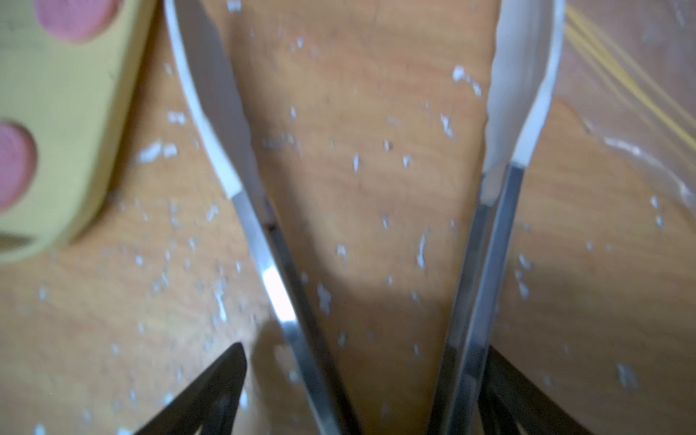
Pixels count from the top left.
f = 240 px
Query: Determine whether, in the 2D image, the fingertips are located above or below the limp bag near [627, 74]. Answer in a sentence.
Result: The fingertips appear below the limp bag near [627, 74] in the 2D image.
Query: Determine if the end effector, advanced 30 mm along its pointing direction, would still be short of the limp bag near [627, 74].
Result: Yep.
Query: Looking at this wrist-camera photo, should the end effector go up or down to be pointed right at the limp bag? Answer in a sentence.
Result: As shown by the wrist cam, the gripper reaches the limp bag in aim by moving up.
